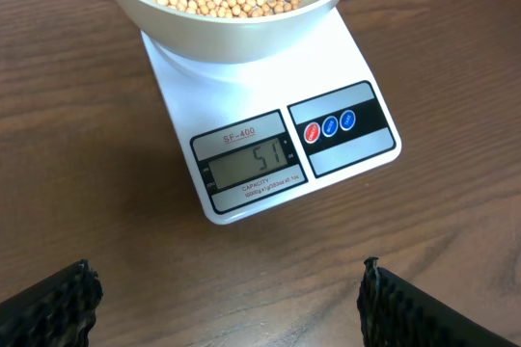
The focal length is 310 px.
Query: How far is the scale at (284, 125) from the fingertips, broken down into sideways, up-down and forward-back? I need it in inches. Return JSON. Count left and down and forward as positive.
Result: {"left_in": -1.5, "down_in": -0.2, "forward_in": 5.6}
